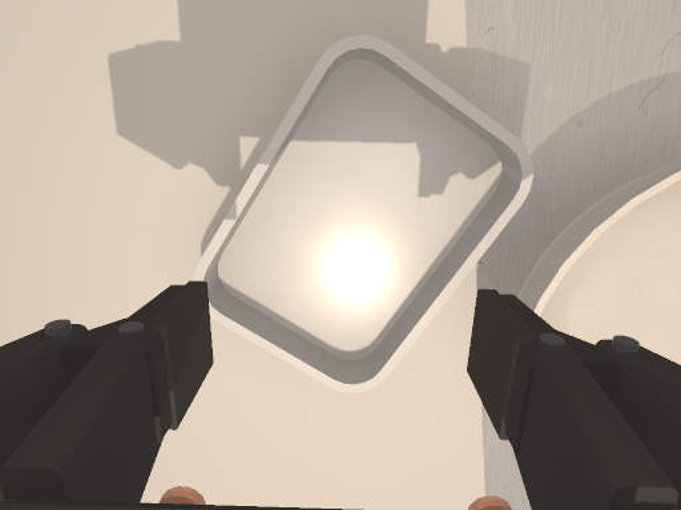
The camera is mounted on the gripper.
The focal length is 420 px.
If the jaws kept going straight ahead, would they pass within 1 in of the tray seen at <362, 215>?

Yes

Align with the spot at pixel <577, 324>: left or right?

Right

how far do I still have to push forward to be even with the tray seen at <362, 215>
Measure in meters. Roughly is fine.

~0.10 m

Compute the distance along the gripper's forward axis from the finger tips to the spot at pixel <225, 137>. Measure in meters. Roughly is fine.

~0.11 m

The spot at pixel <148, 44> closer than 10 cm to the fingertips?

No

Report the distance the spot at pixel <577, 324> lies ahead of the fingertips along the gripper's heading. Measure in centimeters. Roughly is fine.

~10 cm

